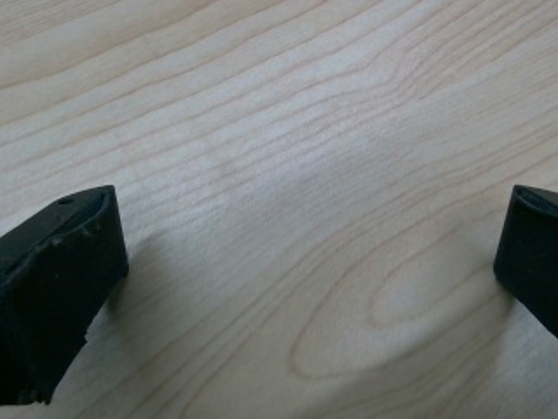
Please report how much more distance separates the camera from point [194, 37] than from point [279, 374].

3.8 cm.

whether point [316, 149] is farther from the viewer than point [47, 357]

Yes.

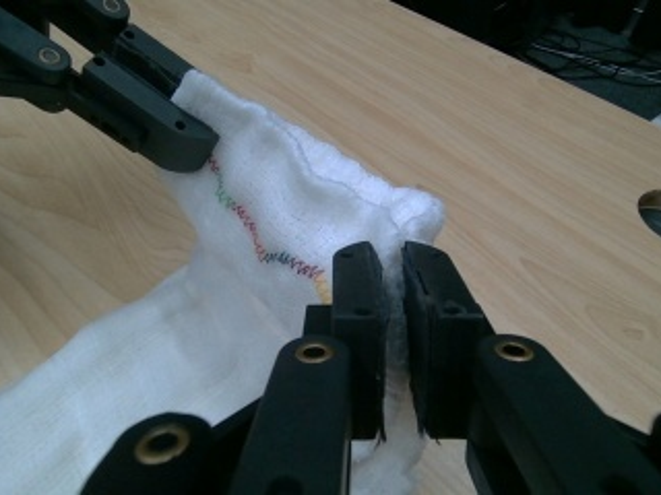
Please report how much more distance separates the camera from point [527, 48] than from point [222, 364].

148.3 cm.

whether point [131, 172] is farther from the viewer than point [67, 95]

Yes.

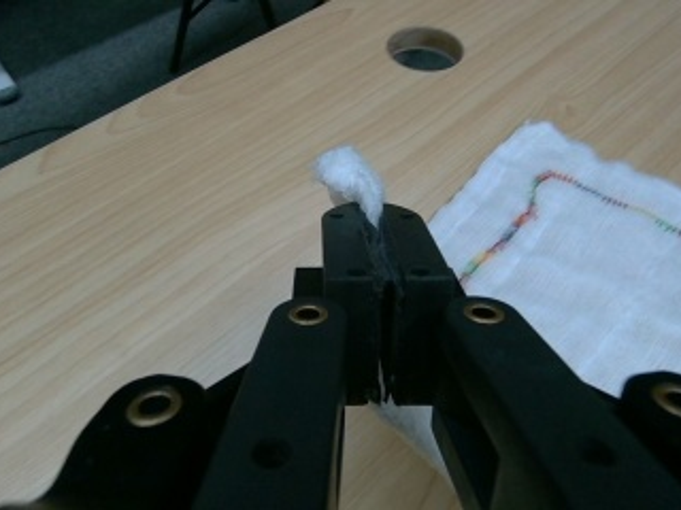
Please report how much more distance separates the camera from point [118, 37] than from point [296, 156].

119.3 cm.

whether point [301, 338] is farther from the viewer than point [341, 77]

No.

